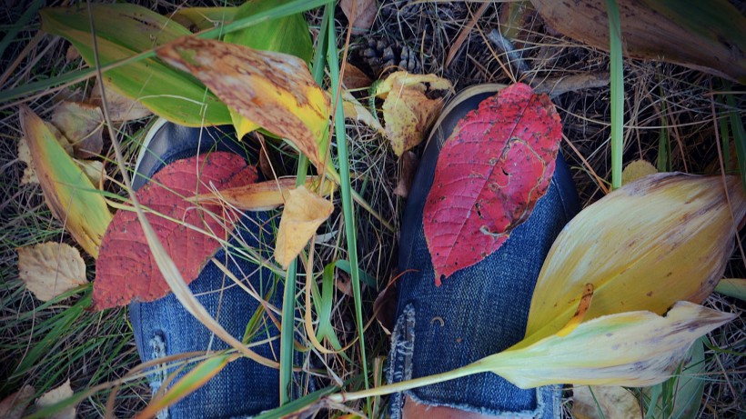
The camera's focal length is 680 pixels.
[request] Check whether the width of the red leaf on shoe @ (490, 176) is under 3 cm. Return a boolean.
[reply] False
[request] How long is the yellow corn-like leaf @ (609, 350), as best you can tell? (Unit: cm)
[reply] Estimated 13.3 cm.
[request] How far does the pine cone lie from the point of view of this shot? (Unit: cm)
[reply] Roughly 43.7 cm from the viewpoint.
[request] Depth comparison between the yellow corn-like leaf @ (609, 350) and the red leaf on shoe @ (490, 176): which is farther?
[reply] Farther: the red leaf on shoe
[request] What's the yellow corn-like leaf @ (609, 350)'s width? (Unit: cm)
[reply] Probably around 3.5 cm.
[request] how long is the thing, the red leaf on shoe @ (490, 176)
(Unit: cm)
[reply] That's around 12.3 cm.
